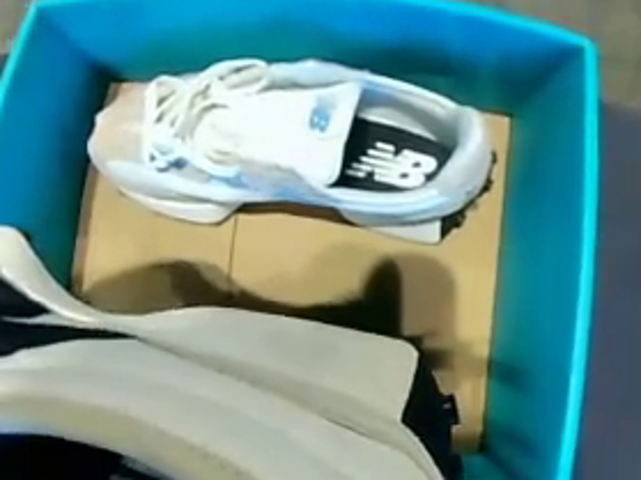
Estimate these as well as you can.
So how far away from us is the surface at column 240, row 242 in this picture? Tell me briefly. About 37.3 centimeters from the camera.
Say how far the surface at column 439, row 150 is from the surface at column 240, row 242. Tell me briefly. Around 16.4 centimeters, point to point.
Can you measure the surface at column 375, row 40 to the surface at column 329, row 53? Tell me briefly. About 3.9 centimeters apart.
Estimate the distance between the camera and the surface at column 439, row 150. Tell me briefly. It's about 33.1 centimeters away.
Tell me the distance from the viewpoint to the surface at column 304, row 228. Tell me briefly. Roughly 37.3 centimeters.
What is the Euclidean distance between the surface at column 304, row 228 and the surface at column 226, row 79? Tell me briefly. It comes to 13.5 centimeters.
